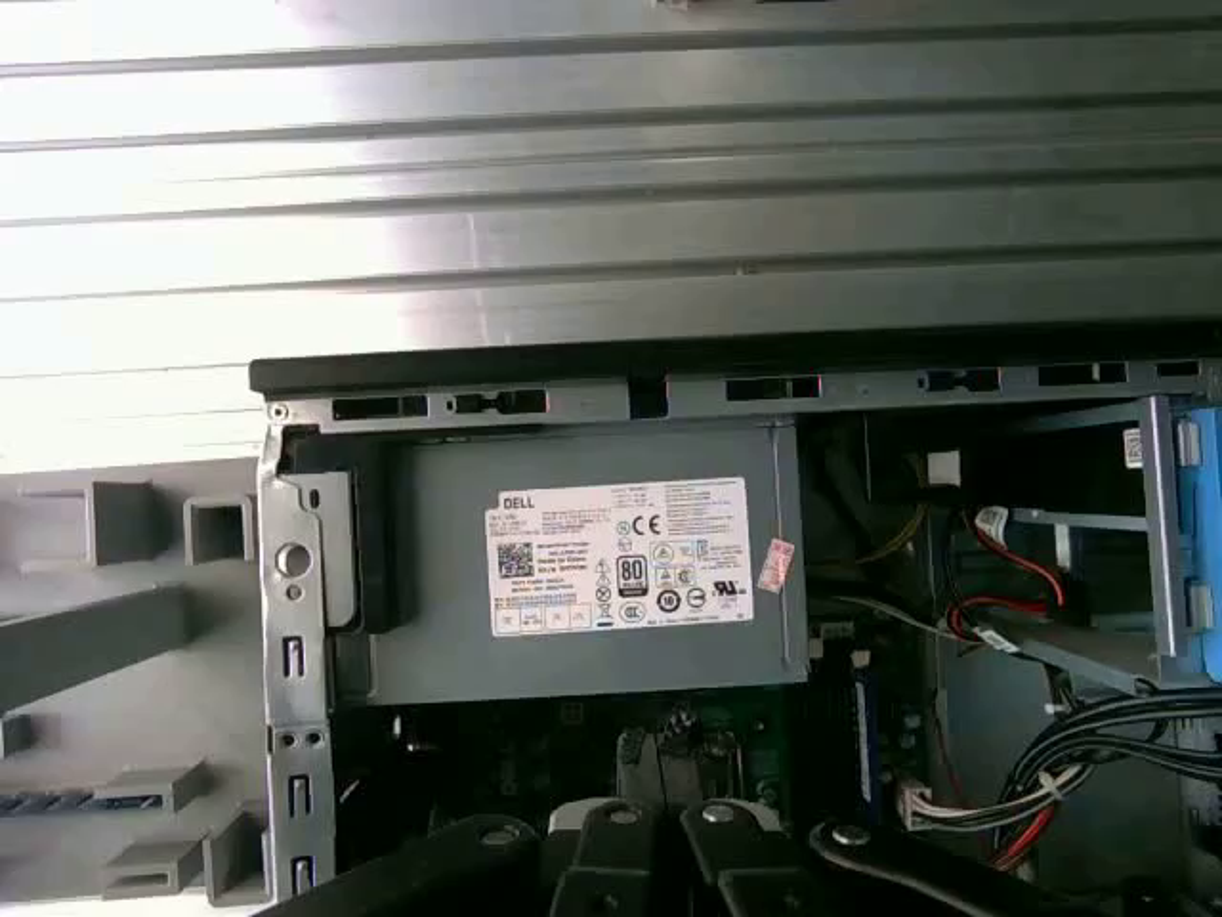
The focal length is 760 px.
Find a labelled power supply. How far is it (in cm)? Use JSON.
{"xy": [590, 564], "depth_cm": 22.3}
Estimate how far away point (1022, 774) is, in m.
0.32
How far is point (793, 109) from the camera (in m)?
0.39
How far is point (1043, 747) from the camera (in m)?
0.32
